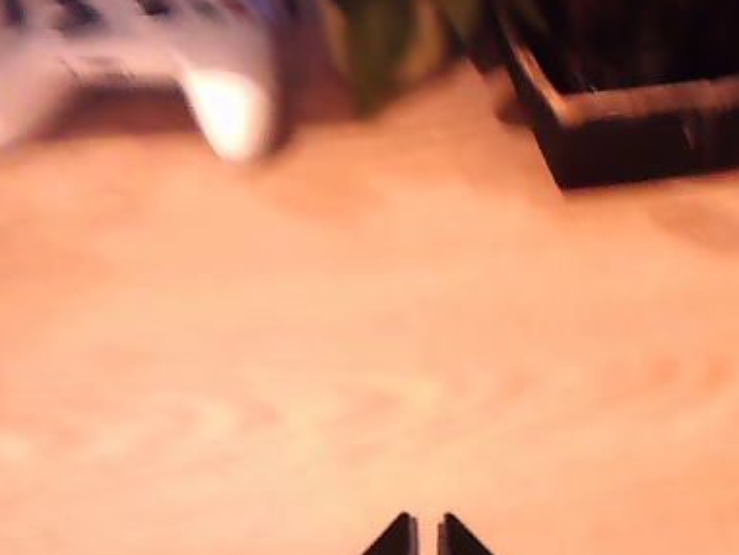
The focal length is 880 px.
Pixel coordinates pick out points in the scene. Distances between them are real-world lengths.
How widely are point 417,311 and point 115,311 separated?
0.115 m

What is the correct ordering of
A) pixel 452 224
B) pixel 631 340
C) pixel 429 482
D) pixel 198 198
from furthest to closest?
pixel 198 198
pixel 452 224
pixel 631 340
pixel 429 482

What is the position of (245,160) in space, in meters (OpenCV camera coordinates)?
(-0.056, -0.053, 0.409)

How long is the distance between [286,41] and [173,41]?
10.3cm

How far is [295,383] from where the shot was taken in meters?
0.298

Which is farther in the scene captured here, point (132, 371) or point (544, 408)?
point (132, 371)

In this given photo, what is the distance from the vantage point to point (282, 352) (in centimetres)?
31.1

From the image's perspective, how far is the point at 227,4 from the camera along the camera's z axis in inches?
17.58

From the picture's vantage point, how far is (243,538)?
9.90 inches

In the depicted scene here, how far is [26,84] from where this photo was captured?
43.5 cm

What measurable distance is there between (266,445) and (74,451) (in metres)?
0.063

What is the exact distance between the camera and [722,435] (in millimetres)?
259

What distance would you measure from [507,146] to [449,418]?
0.164m

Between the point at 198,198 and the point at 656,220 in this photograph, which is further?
the point at 198,198

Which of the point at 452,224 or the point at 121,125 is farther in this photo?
the point at 121,125

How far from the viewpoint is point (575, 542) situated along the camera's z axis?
23.7 centimetres

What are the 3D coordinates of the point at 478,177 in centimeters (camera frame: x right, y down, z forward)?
(4.7, -4.3, 38.3)

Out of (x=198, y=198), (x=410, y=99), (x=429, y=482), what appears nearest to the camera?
(x=429, y=482)

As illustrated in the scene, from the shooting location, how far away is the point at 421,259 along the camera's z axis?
34.4 cm

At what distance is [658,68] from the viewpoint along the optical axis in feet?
1.356

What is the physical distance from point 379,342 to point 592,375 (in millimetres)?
74

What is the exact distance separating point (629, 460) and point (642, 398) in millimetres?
26

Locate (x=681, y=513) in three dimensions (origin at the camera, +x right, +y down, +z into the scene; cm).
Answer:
(8.7, 6.6, 24.0)
